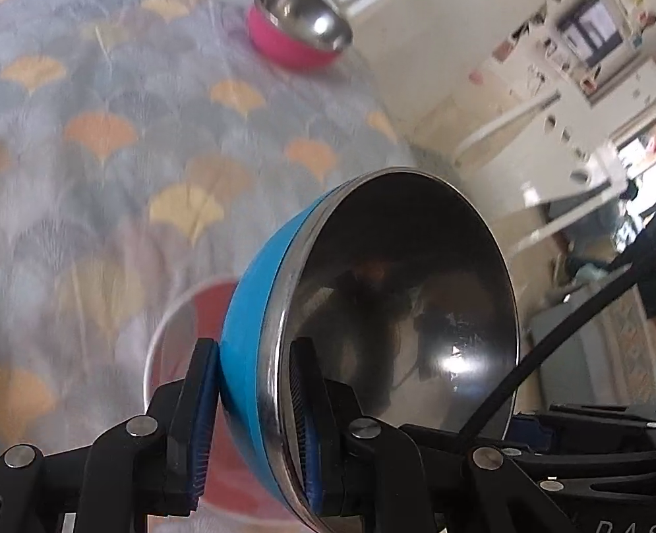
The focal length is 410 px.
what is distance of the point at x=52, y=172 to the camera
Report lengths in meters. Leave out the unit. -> 0.230
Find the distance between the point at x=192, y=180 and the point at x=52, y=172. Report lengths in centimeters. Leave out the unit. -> 10.8
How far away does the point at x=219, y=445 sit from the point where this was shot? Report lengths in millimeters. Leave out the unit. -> 173
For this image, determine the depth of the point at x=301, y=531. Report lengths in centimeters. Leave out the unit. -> 24.1
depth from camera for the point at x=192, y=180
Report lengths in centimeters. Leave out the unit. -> 29.4
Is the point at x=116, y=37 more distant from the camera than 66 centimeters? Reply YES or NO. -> NO
